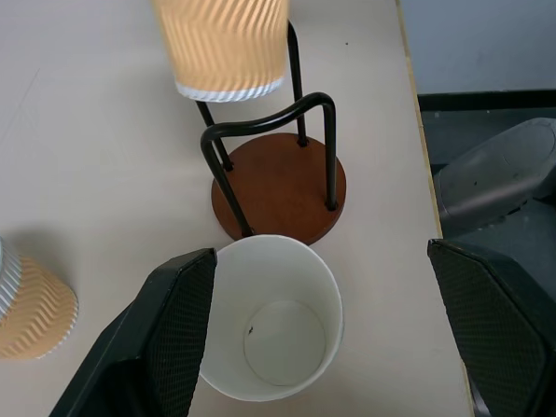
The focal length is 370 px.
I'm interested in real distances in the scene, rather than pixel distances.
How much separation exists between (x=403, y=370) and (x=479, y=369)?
16.5 cm

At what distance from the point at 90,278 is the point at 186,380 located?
0.231m

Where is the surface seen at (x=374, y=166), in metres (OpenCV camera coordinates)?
(0.076, -0.033, 0.291)

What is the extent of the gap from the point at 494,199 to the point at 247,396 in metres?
0.354

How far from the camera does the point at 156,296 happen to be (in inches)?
2.85

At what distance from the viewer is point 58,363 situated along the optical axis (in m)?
0.248

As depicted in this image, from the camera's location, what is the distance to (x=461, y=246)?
90 millimetres

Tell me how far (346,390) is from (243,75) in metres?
0.192

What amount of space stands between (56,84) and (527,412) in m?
0.445

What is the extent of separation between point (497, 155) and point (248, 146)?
269 mm

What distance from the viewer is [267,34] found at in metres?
0.169

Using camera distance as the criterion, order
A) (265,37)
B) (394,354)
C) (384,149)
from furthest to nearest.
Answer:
(384,149) > (394,354) > (265,37)

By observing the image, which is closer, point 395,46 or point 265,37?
point 265,37

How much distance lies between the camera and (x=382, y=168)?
0.951ft

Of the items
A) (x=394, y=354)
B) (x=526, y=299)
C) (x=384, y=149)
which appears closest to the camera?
(x=526, y=299)

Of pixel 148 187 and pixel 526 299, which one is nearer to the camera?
pixel 526 299

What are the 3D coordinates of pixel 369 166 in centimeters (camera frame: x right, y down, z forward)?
(7.3, -3.3, 29.2)

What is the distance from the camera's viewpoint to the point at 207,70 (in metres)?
0.175

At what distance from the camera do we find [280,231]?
26.5cm

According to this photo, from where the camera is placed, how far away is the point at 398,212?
271 mm

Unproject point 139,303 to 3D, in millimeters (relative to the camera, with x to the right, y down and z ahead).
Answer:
(-27, 19, 71)

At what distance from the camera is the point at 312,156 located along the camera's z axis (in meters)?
0.292
